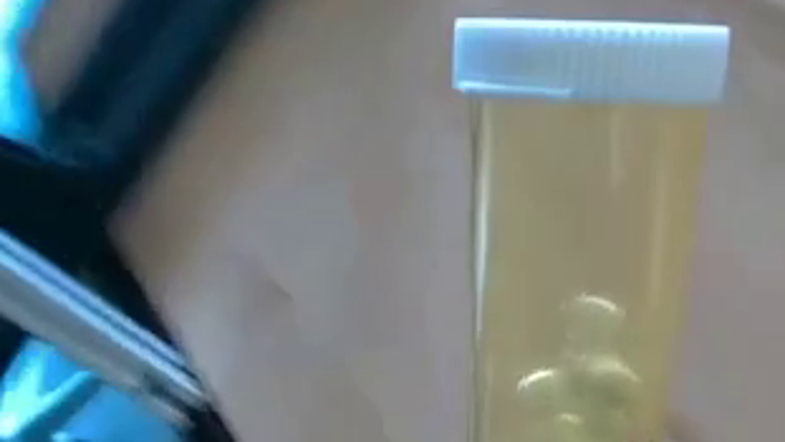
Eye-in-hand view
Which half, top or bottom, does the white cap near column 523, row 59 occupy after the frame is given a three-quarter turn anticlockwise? Bottom
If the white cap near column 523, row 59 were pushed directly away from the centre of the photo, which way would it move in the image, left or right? Right
